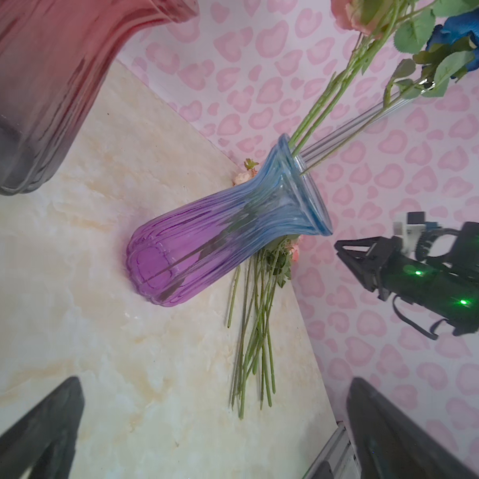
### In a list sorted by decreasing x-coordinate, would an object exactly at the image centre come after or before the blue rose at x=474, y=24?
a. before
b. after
b.

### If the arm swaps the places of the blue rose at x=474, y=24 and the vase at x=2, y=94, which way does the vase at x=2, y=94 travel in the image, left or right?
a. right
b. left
a.

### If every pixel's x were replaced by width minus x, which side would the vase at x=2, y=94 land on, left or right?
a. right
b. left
a.

